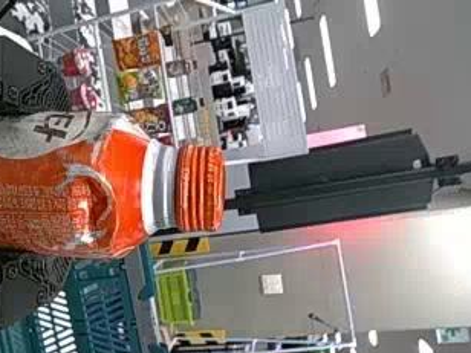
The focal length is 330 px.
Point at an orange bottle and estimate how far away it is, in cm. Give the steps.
Position in the image: (54, 184)
Opposite edges: (70, 113), (70, 255)
Size in the image = 255 − 113 = 142 px
Physical size ≈ 5.8 cm
Distance from the camera = focal length × physical size / size in the image = 330 × 5.8 / 142 = 13.5 cm
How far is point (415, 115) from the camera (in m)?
3.113
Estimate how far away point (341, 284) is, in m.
2.077
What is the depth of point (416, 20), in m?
2.958
